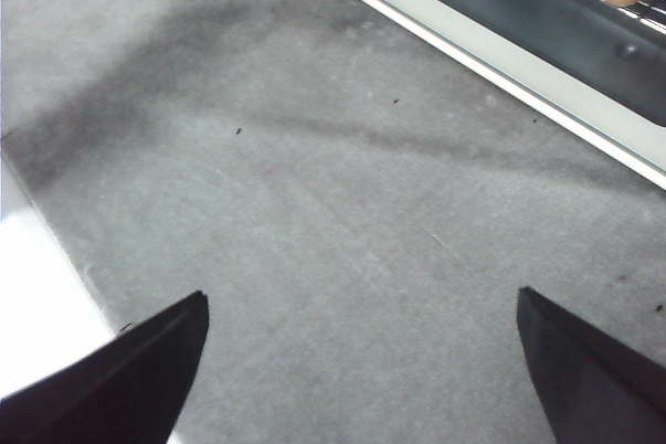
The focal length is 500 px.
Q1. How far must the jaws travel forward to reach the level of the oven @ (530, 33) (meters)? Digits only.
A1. 0.264

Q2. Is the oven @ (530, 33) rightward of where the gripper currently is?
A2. Yes.

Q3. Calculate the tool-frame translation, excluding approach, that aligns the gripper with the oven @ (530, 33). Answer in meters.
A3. right 0.119 and up 0.045

